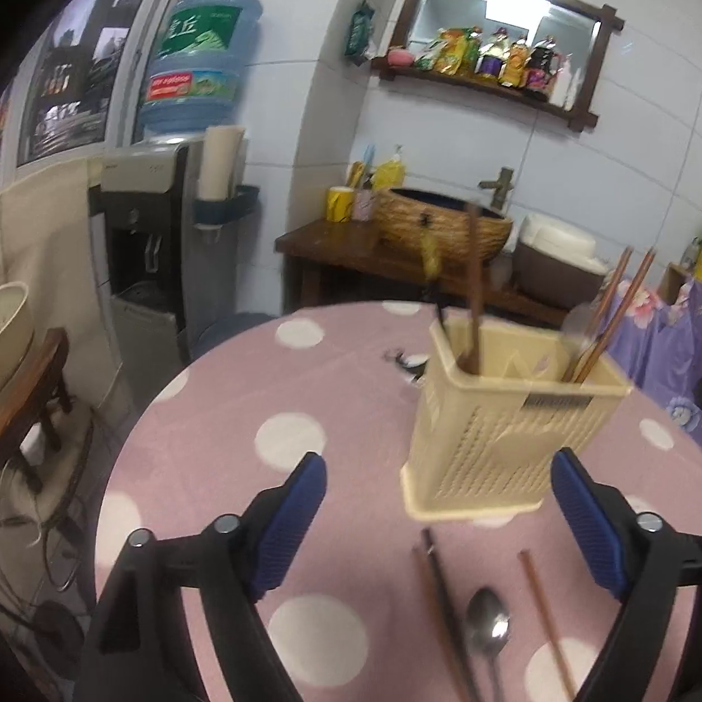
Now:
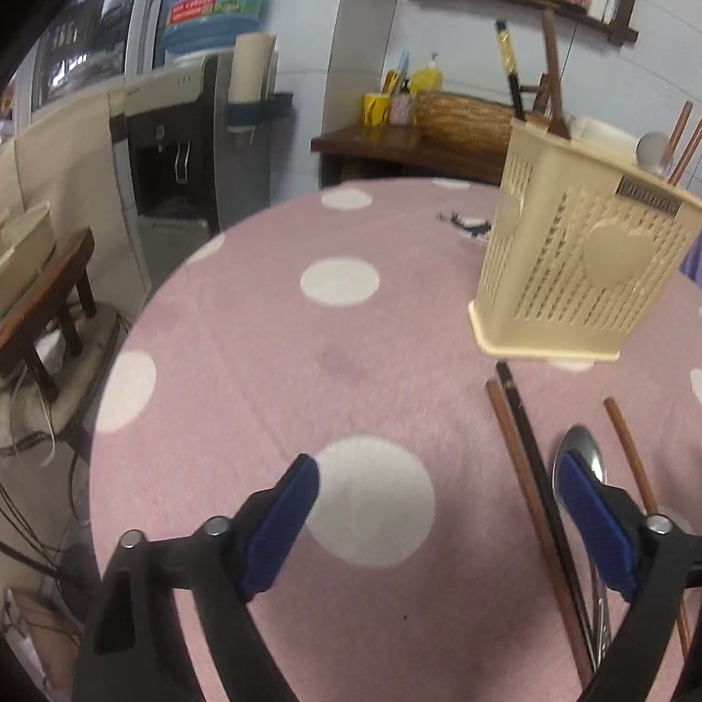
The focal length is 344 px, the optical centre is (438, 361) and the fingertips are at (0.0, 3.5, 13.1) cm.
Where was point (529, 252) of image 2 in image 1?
[444, 454]
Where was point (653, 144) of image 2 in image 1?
[580, 317]
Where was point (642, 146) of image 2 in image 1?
[569, 322]
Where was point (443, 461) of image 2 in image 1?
[374, 614]
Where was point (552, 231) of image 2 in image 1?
[463, 439]
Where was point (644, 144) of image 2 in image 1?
[571, 318]
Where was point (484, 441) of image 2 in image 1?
[408, 598]
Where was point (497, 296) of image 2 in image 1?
[420, 477]
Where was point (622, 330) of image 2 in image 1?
[542, 487]
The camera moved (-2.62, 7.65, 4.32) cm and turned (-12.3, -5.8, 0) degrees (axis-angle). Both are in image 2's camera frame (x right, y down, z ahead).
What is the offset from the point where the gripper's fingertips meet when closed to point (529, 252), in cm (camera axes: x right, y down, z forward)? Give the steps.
Match in image 1: (444, 454)
Lens distortion: too large to triangulate
Depth by eye ≈ 18.5 cm
Right of the camera ≈ 5.2 cm
Down from the camera ≈ -6.3 cm
Offset = (right, down, depth) − fingertips = (5.2, -6.3, 18.5) − (0.0, 3.5, 13.1) = (5.2, -9.8, 5.4) cm
Would the fingertips close on that exact spot? no
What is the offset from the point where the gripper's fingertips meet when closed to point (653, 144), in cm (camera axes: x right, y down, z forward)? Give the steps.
Match in image 1: (580, 317)
Lens distortion: too large to triangulate
Depth by eye ≈ 18.0 cm
Right of the camera ≈ 16.0 cm
Down from the camera ≈ -16.2 cm
Offset = (right, down, depth) − fingertips = (16.0, -16.2, 18.0) − (0.0, 3.5, 13.1) = (16.0, -19.7, 4.9) cm
Would the fingertips close on that exact spot? no
